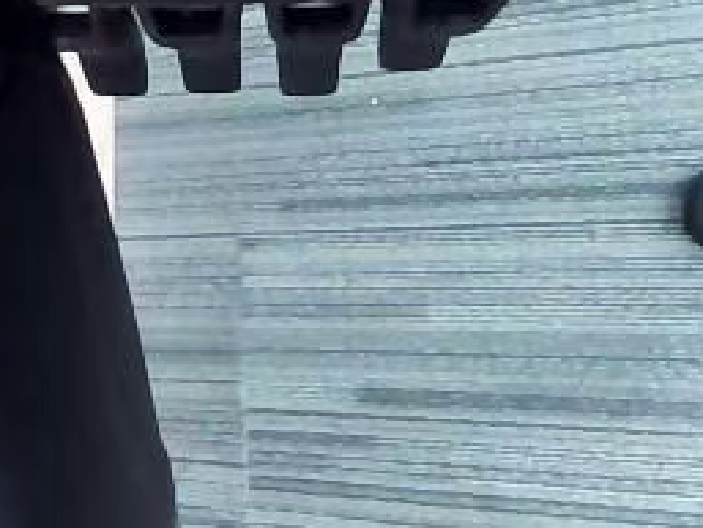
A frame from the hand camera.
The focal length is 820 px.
**Question:** Give the depth of the carpet at <488, 340> relative to the camera.
(a) 211 millimeters (b) 606 millimeters (c) 426 millimeters (d) 300 millimeters
**Answer:** b

**Question:** Say the depth of point <408, 170>.
(a) 615 millimeters (b) 398 millimeters
**Answer:** a

**Question:** Judging by depth only, is point <548, 192> nearer to the viewer than point <36, 384>?
(a) No (b) Yes
**Answer:** a

